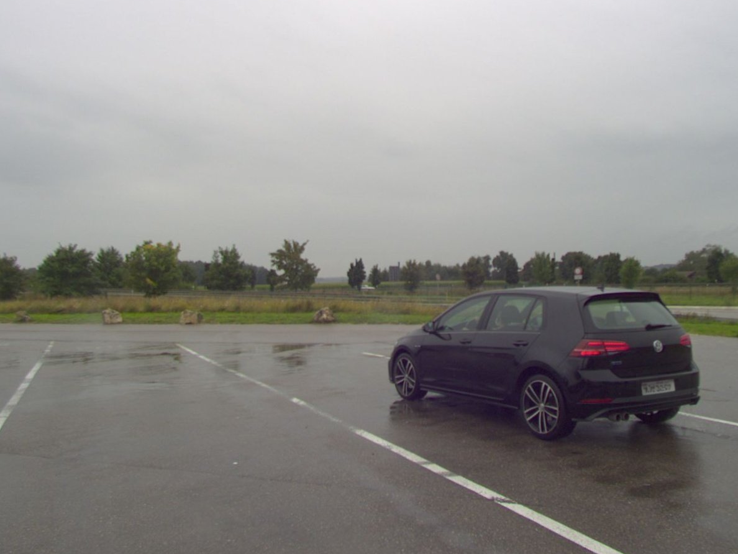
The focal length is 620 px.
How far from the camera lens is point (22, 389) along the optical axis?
10150mm

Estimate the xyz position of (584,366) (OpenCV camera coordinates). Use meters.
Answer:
(1.92, 0.77, 5.50)

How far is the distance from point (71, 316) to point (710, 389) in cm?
3300

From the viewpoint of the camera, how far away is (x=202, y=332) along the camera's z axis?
2356cm

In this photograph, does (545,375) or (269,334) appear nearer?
(545,375)

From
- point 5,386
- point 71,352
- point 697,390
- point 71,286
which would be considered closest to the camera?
point 697,390

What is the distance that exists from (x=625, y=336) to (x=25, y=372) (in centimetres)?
1177

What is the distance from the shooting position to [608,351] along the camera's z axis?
5.36m

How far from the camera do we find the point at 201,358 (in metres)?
15.2

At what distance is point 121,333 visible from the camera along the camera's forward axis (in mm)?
24267

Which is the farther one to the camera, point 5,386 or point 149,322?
point 149,322

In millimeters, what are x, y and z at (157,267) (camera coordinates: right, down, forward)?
(-20494, -926, 60465)

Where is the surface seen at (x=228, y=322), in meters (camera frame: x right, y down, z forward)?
(-6.18, 1.95, 27.45)

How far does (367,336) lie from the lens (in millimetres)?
19874

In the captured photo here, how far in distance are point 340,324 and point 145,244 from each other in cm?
4360

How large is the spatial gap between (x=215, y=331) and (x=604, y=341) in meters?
20.7

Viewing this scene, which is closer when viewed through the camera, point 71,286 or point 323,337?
point 323,337

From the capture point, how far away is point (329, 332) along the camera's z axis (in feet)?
72.1

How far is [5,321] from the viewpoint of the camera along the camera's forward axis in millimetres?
32205

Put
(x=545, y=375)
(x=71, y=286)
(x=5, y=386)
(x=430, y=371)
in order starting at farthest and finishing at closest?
(x=71, y=286) > (x=5, y=386) > (x=430, y=371) > (x=545, y=375)

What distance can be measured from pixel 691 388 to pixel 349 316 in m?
21.7

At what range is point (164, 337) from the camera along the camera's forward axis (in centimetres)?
2181

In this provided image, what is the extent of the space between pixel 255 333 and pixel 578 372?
1760cm
